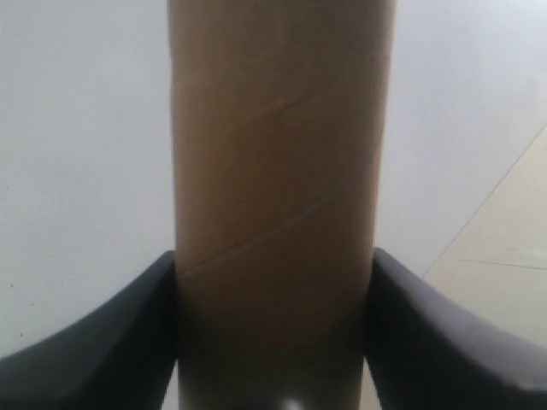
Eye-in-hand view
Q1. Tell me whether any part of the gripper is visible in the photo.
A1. Yes, its dark fingers are visible at the bottom of the photo.

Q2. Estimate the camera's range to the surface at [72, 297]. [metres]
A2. 0.438

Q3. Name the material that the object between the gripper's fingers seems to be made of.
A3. Brown cardboard

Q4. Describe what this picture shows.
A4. A close-up of a brown cardboard tube between two dark gripper fingers, with a pale grey surface and a beige tiled area behind it.

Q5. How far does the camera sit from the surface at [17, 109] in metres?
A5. 0.404

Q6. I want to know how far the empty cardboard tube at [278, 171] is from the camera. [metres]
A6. 0.091

